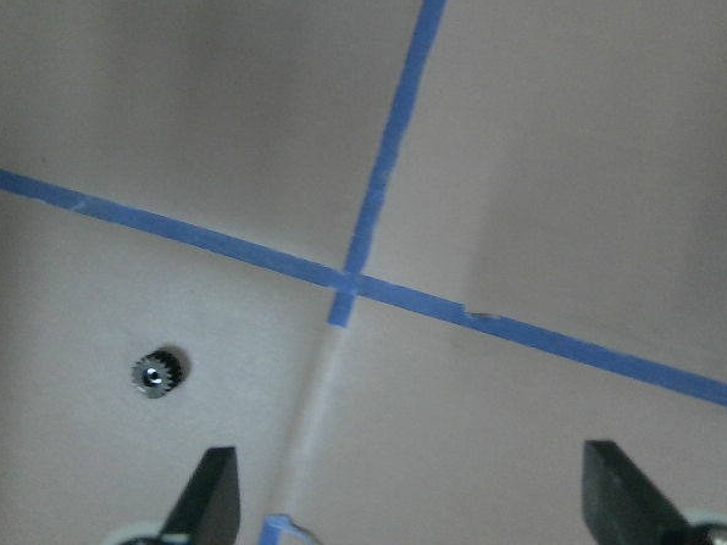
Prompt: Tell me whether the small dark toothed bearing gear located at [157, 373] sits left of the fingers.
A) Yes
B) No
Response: A

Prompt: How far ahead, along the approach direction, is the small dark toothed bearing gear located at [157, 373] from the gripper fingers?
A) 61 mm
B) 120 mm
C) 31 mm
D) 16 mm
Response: B

